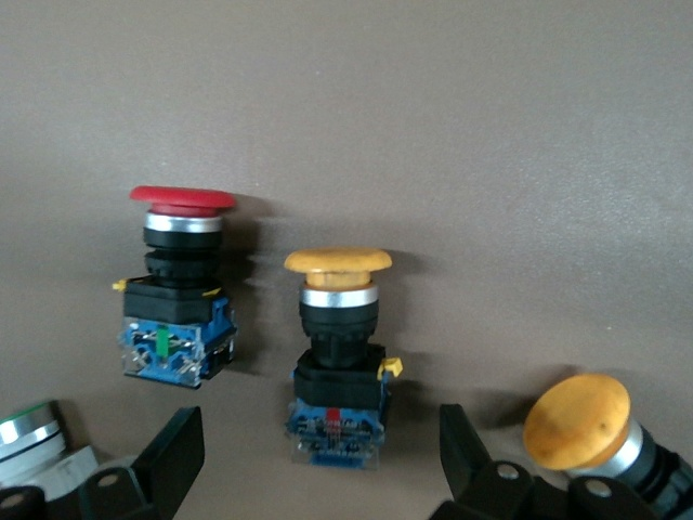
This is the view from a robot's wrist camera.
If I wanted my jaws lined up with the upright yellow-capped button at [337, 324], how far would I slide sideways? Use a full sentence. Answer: The left/right displacement of the upright yellow-capped button at [337, 324] relative to the tool tip is 0.7cm to the right.
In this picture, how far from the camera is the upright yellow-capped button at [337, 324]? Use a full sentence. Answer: In this image, the depth of the upright yellow-capped button at [337, 324] is roughly 14.3cm.
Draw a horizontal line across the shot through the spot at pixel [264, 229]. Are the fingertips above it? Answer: No.
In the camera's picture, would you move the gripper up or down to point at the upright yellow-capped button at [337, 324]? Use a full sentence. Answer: Per the wrist feed, pointing the jaws at the upright yellow-capped button at [337, 324] needs a move up.
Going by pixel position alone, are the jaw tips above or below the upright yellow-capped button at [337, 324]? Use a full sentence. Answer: In the frame, the jaw tips are below the upright yellow-capped button at [337, 324].
